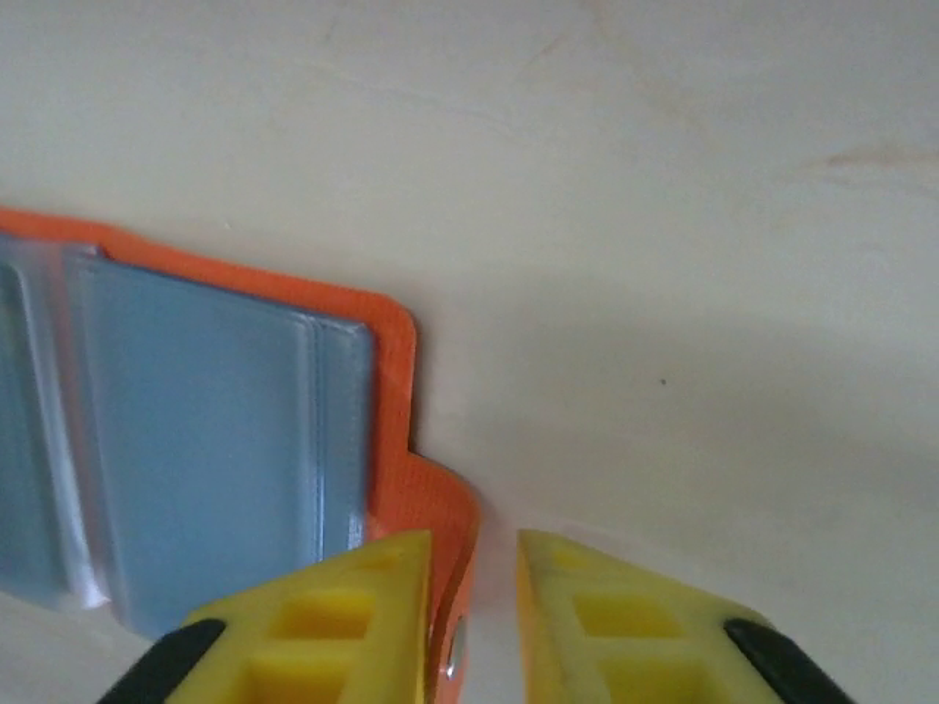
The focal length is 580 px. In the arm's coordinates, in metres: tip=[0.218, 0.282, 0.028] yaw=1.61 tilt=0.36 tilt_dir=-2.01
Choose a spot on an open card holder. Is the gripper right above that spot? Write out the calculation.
Open card holder: at (222, 442)
Going straight down, the gripper lands at: (500, 508)
Offset right in the picture ≈ -0.053 m
Offset up in the picture ≈ 0.010 m
Picture right, in the arm's axes = (cos(yaw), sin(yaw)) = (cos(1.61), sin(1.61)) = (-0.039, 0.999)
Picture up, in the arm's axes = (-sin(yaw), cos(yaw)) = (-0.999, -0.039)
Move = offset right × picture right + offset up × picture up = -0.053 × (-0.039, 0.999) + 0.010 × (-0.999, -0.039) = (-0.008, -0.053) m
Goal = tip + move = (0.218, 0.282) + (-0.008, -0.053) = (0.210, 0.229) m
Distance to move = √((-0.008)² + (-0.053)²) = 0.054 m
Lined up (within 0.02 m)? 0.054 ≥ 0.02, so no
